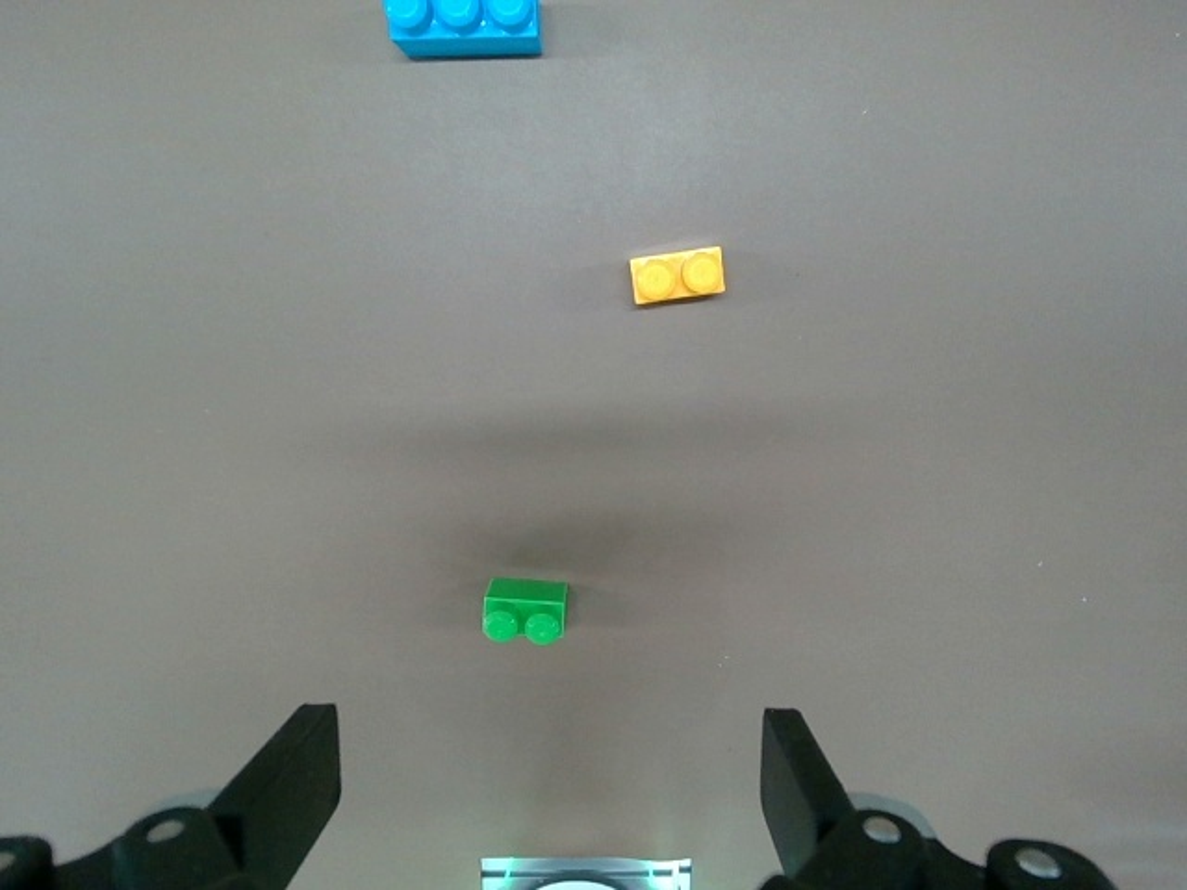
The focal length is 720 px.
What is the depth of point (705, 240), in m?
0.520
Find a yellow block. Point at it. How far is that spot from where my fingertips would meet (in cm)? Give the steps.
Where the fingertips would meet: pixel (554, 724), depth ≈ 16.4 cm
Yellow block: pixel (687, 273), depth ≈ 48.6 cm
Forward = object depth − fingertip depth = 48.6 − 16.4 = 32.2 cm
Right of the fingertips ≈ 7.0 cm
Down from the fingertips ≈ -18.4 cm
Straight-line distance = √(forward² + right² + down²) = √(32.2² + 7.0² + (-18.4)²) = 37.7 cm
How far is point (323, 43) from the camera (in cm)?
48.5
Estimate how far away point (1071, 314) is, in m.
0.532
